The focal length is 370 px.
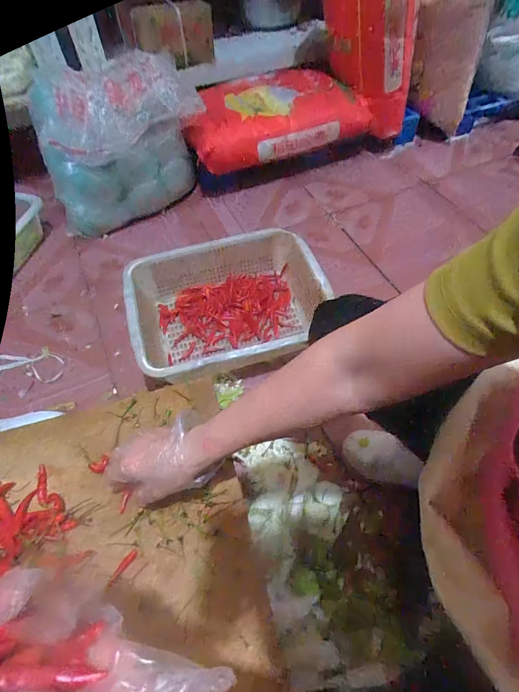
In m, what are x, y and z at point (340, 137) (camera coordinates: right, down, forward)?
(0.269, -0.690, 1.224)

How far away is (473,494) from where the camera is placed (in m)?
0.361

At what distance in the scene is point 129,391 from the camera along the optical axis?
965 mm

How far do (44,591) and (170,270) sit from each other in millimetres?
787

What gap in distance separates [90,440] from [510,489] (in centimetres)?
53.0

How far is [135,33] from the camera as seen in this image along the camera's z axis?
54.72 inches

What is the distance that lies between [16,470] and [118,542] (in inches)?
7.55

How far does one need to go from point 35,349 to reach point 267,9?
1.249 m

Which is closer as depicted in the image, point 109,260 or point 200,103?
point 200,103

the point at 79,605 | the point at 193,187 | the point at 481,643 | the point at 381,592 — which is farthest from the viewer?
the point at 193,187

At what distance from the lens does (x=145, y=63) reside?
1018 mm

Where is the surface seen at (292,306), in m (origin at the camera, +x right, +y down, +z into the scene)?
(0.093, -0.112, 1.040)

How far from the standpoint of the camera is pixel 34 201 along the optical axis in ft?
3.887

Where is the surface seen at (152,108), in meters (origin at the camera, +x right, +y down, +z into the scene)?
(-0.304, -0.675, 1.052)

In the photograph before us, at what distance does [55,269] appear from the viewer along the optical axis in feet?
3.737

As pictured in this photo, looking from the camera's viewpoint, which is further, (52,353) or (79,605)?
(52,353)

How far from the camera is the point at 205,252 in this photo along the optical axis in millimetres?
1046

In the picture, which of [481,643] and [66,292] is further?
[66,292]

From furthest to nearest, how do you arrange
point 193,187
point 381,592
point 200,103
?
1. point 193,187
2. point 200,103
3. point 381,592

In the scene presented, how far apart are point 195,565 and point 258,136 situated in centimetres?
121.6

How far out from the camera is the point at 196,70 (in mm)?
1378

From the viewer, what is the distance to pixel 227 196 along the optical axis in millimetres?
1302

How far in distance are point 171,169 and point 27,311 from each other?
60.9 cm
